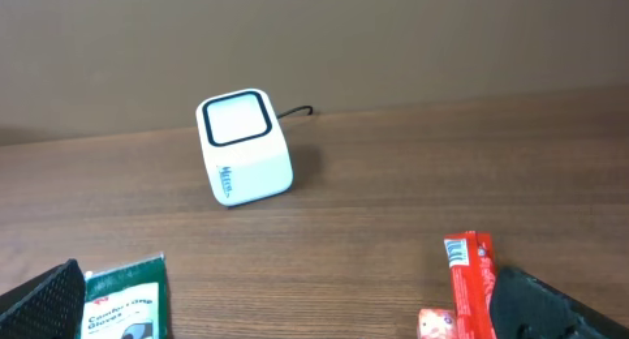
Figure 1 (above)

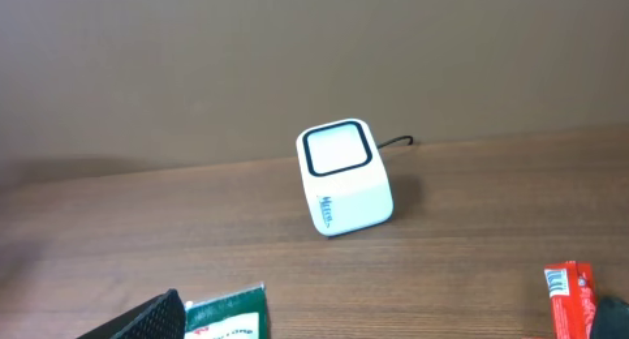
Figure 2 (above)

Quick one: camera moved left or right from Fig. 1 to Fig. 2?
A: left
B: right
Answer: A
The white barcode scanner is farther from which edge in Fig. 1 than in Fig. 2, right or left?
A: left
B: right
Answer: B
